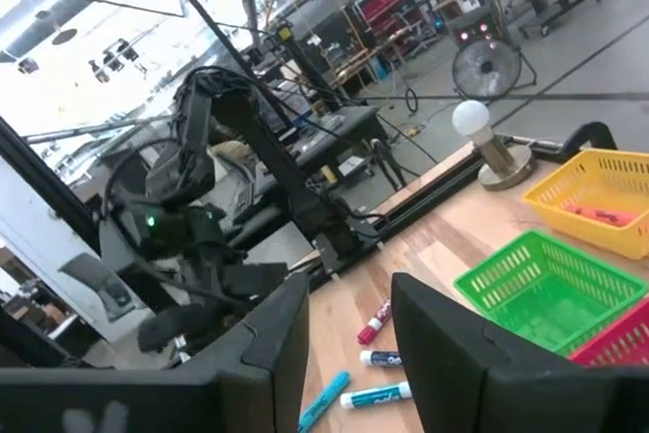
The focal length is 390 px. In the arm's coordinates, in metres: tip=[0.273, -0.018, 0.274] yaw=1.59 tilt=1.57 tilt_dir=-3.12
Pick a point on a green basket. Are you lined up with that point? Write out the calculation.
Green basket: pixel (553, 294)
Where the gripper would land if it went straight down: below the picture
Offset right in the picture ~ 0.127 m
Offset up in the picture ~ 0.279 m
Picture right, in the arm's axes = (cos(yaw), sin(yaw)) = (cos(1.59), sin(1.59)) = (-0.019, 1.000)
Picture up, in the arm's axes = (-sin(yaw), cos(yaw)) = (-1.000, -0.019)
Move = offset right * picture right + offset up * picture up = 0.127 * (-0.019, 1.000) + 0.279 * (-1.000, -0.019) = (-0.281, 0.122) m
Goal = tip + move = (0.273, -0.018) + (-0.281, 0.122) = (-0.008, 0.104) m
Length of the move = sqrt((-0.281)**2 + 0.122**2) = 0.306 m
Lined up (within 0.02 m)? 0.306 >= 0.02, so no
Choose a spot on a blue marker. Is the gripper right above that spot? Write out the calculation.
Blue marker: pixel (313, 413)
Where the gripper would land if it went straight down: below the picture
Offset right in the picture ~ -0.192 m
Offset up in the picture ~ 0.278 m
Picture right, in the arm's axes = (cos(yaw), sin(yaw)) = (cos(1.59), sin(1.59)) = (-0.019, 1.000)
Picture up, in the arm's axes = (-sin(yaw), cos(yaw)) = (-1.000, -0.019)
Move = offset right * picture right + offset up * picture up = -0.192 * (-0.019, 1.000) + 0.278 * (-1.000, -0.019) = (-0.274, -0.197) m
Goal = tip + move = (0.273, -0.018) + (-0.274, -0.197) = (-0.001, -0.215) m
Length of the move = sqrt((-0.274)**2 + (-0.197)**2) = 0.337 m
Lined up (within 0.02 m)? 0.337 >= 0.02, so no
